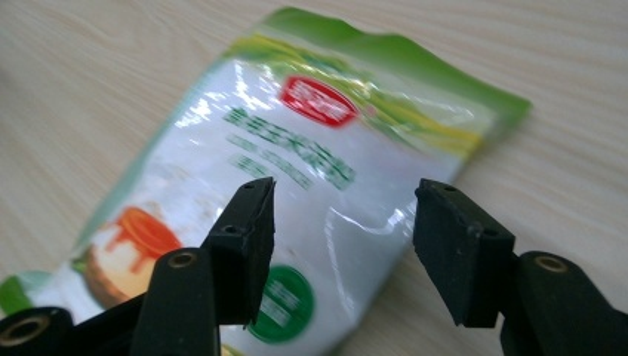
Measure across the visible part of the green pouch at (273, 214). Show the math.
True span ≈ 12.9 cm
Edge pixels: (171, 116), (368, 306)
Apparent span = √((368 - 171)² + (306 - 116)²) = 274 px
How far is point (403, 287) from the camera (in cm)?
13.5
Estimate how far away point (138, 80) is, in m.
0.213
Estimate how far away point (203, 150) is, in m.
0.144
